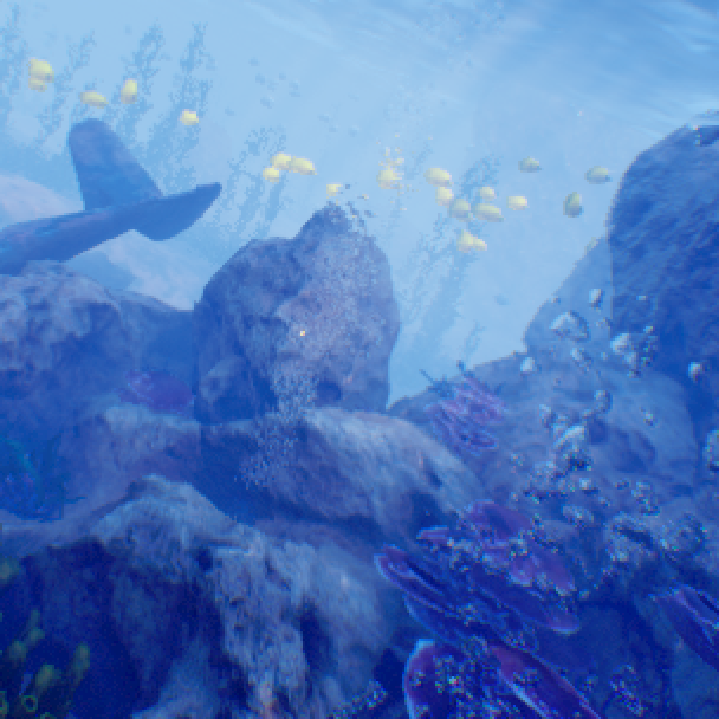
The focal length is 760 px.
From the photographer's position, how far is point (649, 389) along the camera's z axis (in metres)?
10.5

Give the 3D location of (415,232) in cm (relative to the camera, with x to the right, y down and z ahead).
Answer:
(304, -759, 4419)

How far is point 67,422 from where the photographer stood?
9.91m

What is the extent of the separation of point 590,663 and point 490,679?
1568 millimetres

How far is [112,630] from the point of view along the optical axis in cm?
612

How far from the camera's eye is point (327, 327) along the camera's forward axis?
1018cm

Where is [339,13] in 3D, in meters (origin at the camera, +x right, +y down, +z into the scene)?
(-1.09, -19.32, 39.62)

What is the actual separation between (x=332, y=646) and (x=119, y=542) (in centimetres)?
185

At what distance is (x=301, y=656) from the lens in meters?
5.91

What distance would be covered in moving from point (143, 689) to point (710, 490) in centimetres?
535

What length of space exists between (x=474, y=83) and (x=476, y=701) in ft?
149

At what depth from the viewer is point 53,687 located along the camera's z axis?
5.40 m

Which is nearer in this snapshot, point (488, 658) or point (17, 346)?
point (488, 658)

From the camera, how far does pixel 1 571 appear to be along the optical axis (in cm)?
613

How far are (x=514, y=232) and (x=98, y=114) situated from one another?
42263 mm

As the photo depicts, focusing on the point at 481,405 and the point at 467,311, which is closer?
the point at 481,405

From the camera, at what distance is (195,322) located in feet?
38.5

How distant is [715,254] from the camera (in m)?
9.56

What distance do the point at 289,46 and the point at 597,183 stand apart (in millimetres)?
55024

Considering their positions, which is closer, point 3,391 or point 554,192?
point 3,391

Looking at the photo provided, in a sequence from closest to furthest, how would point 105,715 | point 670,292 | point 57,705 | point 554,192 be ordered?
point 57,705, point 105,715, point 670,292, point 554,192

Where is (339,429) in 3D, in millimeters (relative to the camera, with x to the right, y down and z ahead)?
(-271, 676, 8440)

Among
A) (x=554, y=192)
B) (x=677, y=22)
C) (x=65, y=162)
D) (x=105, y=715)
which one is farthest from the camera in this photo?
(x=554, y=192)
